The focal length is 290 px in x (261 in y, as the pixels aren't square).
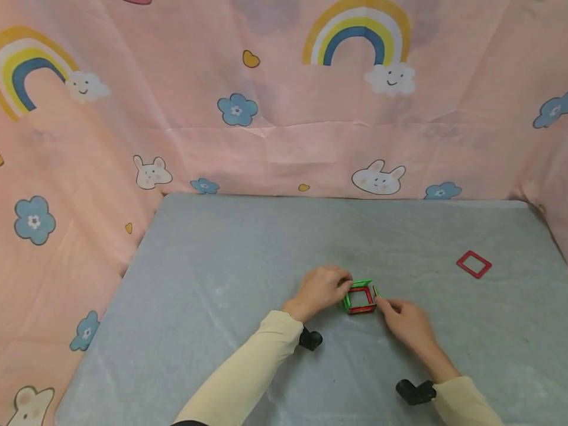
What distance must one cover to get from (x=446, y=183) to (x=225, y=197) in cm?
58.7

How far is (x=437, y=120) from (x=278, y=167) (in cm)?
36.7

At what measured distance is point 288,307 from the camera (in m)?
0.49

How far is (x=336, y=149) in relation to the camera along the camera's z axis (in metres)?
0.65

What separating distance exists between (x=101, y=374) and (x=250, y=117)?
0.65m

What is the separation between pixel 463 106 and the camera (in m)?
0.54

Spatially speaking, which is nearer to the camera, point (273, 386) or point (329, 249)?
point (273, 386)

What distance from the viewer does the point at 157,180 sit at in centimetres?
82.6

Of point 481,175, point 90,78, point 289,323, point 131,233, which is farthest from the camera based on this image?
point 131,233

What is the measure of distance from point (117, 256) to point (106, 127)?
0.32 meters

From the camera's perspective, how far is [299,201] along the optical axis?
78.5cm

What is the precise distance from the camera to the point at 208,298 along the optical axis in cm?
64.7

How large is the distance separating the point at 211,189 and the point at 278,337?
1.680 ft

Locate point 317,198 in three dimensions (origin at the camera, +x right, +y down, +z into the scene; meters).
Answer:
(0.093, -0.044, 0.780)

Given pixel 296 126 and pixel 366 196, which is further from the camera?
pixel 366 196

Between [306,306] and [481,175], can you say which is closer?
[306,306]

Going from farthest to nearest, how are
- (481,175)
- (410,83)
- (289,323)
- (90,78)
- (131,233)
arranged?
(131,233), (481,175), (90,78), (410,83), (289,323)

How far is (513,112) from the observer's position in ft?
1.76

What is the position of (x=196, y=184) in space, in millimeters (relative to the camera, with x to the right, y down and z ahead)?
(-242, -88, 806)

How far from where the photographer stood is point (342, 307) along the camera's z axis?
60.1 centimetres

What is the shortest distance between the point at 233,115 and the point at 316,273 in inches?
16.14

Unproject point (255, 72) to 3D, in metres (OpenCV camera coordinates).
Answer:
(-0.054, -0.299, 0.550)

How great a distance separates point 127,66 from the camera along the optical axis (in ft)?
1.89
